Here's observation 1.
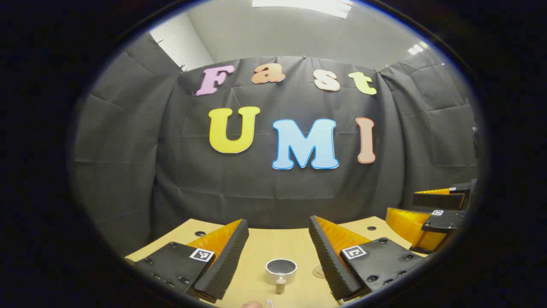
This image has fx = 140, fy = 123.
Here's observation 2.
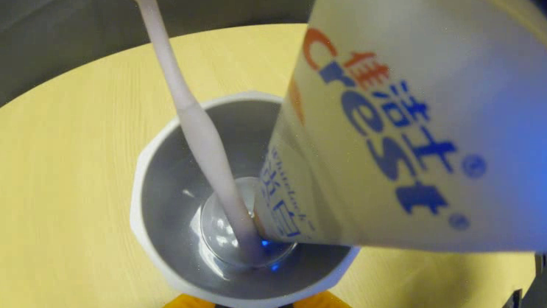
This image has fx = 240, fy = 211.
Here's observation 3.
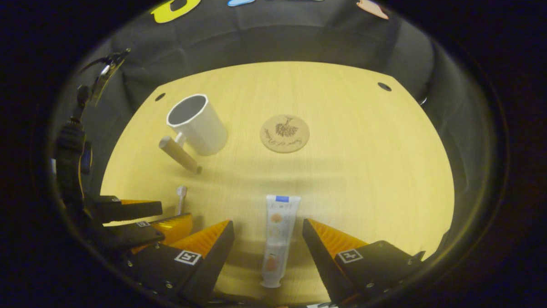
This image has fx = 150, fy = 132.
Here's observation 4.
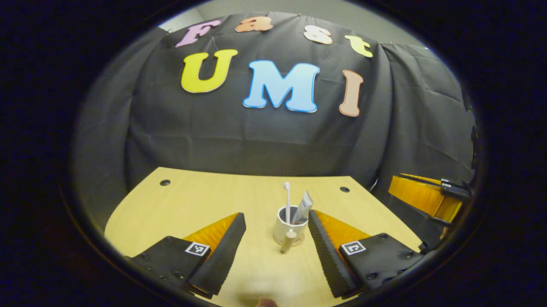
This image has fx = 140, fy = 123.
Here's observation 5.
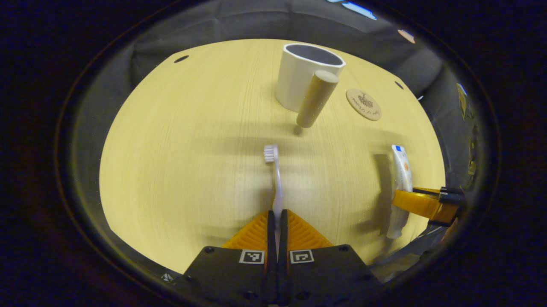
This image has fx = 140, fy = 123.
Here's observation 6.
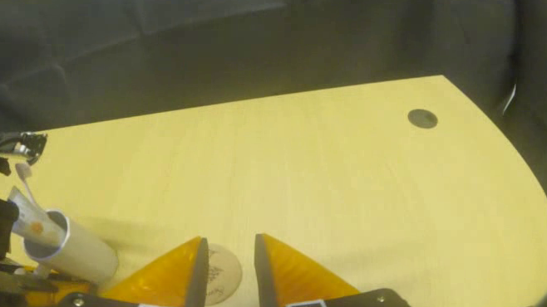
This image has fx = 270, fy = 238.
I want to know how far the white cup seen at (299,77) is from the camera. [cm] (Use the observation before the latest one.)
14.6
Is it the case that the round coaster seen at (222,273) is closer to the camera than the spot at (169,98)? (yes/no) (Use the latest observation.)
yes
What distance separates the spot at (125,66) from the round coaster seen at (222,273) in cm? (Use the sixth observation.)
56.8
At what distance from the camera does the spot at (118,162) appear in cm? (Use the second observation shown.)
21.7
